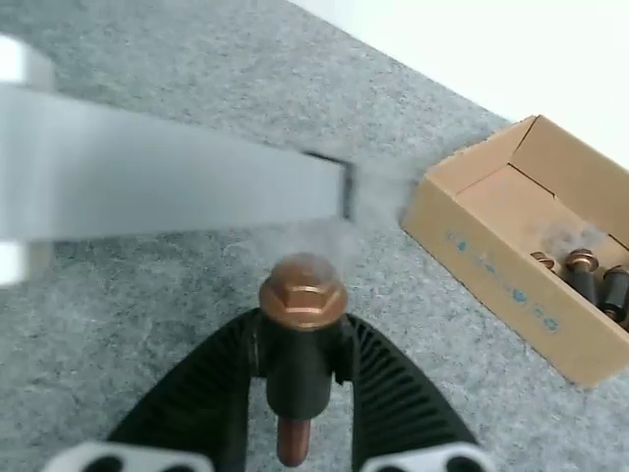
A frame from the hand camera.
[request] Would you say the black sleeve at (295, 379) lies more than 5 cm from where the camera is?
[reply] Yes.
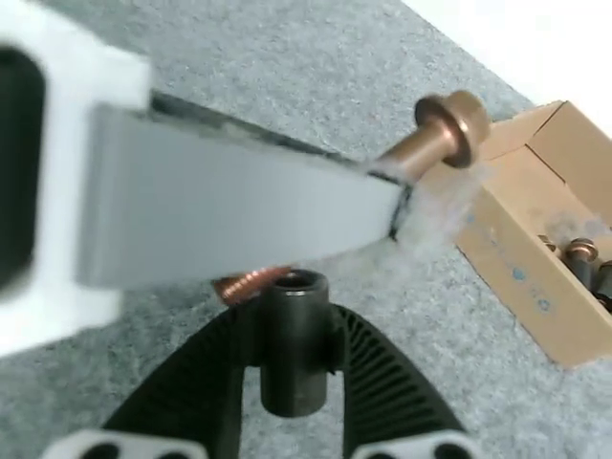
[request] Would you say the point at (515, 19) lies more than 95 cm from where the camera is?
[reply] No.
